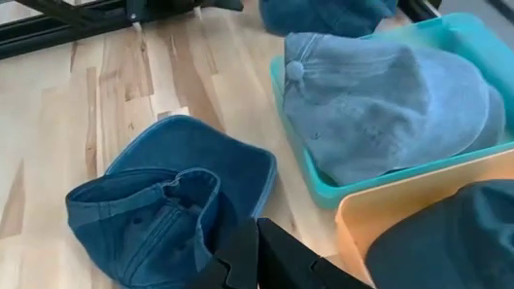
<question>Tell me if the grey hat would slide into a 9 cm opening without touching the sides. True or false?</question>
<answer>False</answer>
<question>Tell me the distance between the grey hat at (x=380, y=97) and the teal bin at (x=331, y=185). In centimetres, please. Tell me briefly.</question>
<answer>Somewhere around 9.4 cm.</answer>
